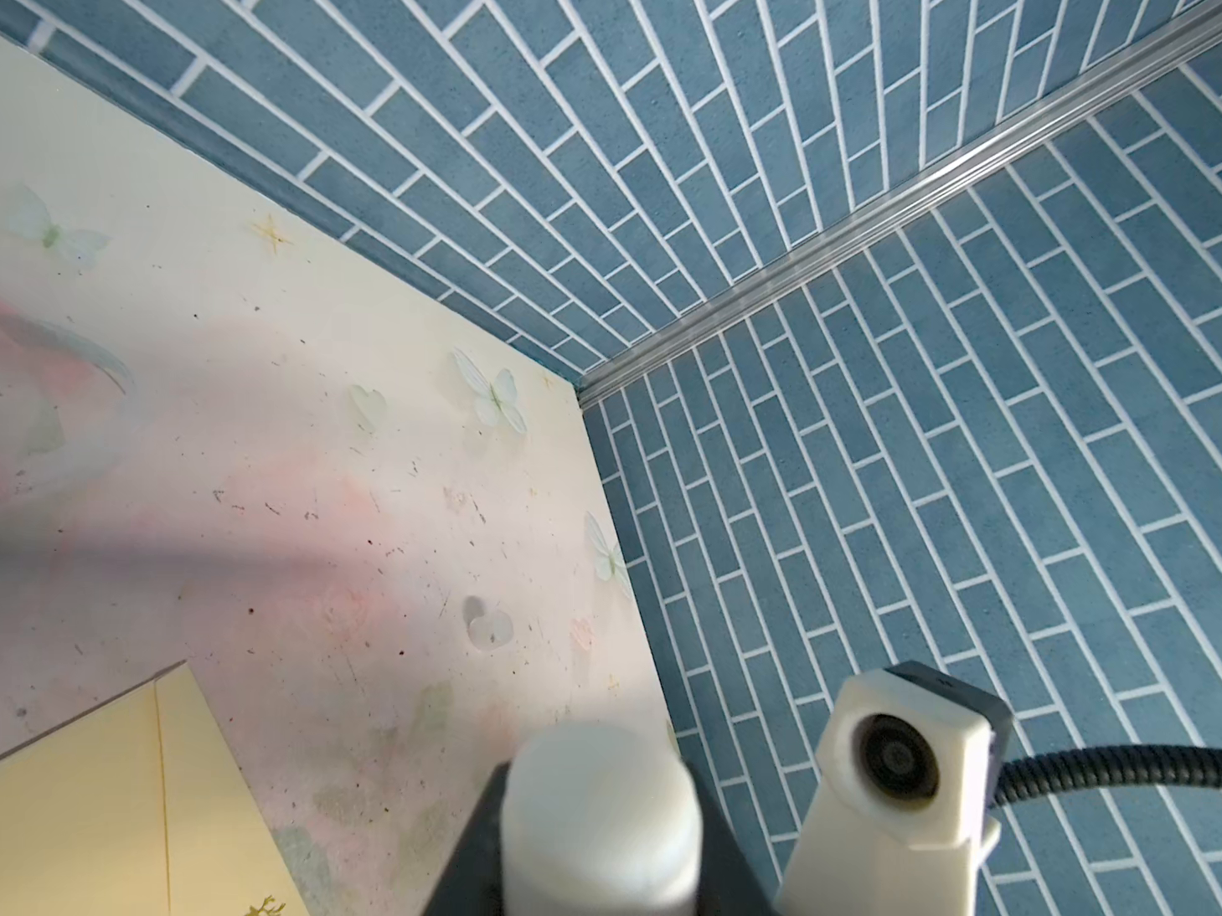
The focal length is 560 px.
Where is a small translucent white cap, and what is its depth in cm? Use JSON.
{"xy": [599, 802], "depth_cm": 6.3}
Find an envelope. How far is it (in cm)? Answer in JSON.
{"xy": [113, 820], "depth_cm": 22.4}
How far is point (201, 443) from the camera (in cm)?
31.7
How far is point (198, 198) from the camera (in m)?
0.381
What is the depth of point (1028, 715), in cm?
56.0
